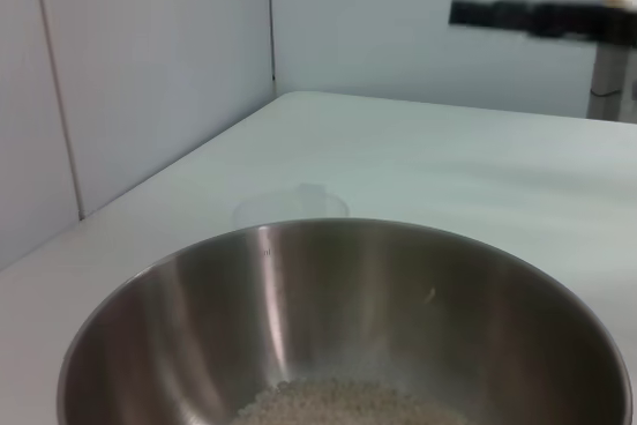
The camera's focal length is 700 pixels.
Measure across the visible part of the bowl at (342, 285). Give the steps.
Actual size: about 21.7 cm
Edges: (70, 344), (614, 344)
Size in pixels = 614 - 70 = 544 px
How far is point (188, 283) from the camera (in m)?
0.362
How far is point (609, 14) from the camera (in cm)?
38.4
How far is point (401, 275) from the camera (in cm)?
38.9
